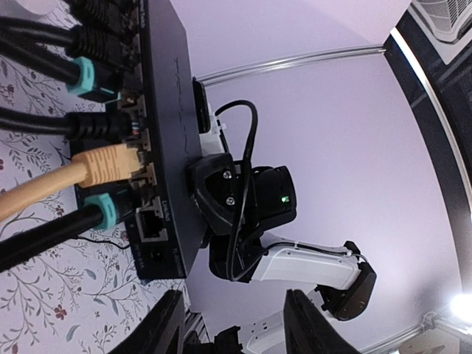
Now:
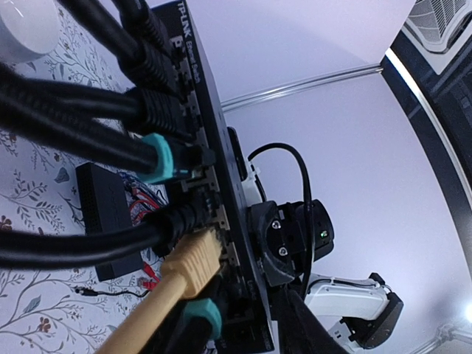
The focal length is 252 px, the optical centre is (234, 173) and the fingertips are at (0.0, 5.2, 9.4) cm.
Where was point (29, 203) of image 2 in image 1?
[21, 147]
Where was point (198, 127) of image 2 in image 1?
[136, 63]
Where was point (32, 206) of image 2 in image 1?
[23, 150]
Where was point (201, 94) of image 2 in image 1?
[144, 37]
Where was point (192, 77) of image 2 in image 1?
[138, 23]
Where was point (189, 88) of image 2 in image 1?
[134, 32]
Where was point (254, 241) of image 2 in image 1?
[189, 177]
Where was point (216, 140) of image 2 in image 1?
[148, 74]
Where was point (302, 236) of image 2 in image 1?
[254, 191]
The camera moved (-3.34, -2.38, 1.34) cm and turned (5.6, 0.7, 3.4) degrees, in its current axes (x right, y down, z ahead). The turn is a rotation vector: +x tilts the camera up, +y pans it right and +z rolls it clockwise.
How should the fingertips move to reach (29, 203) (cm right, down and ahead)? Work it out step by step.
Same point in image 1: (21, 147)
Lens distortion: too large to triangulate
Depth by eye ≈ 19.5 cm
Right of the camera ≈ -20.7 cm
Down from the camera ≈ 3.0 cm
From the fingertips = (right, down, depth) - fingertips = (-20.7, 3.0, 19.5) - (0.0, 5.2, 9.4) = (-20.7, -2.2, 10.1) cm
Between the fingers? no
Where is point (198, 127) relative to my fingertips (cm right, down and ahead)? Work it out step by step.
Same point in image 1: (136, 63)
Lens distortion: too large to triangulate
Depth by eye ≈ 8.9 cm
Right of the camera = (x - centre x) × depth / focal length = (198 - 234) × 8.9 / 252 = -1.3 cm
Down from the camera = (y - centre y) × depth / focal length = (127 - 173) × 8.9 / 252 = -1.6 cm
From the fingertips = (right, down, depth) - fingertips = (-1.3, -1.6, 8.9) - (0.0, 5.2, 9.4) = (-1.3, -6.8, -0.5) cm
Between the fingers? no
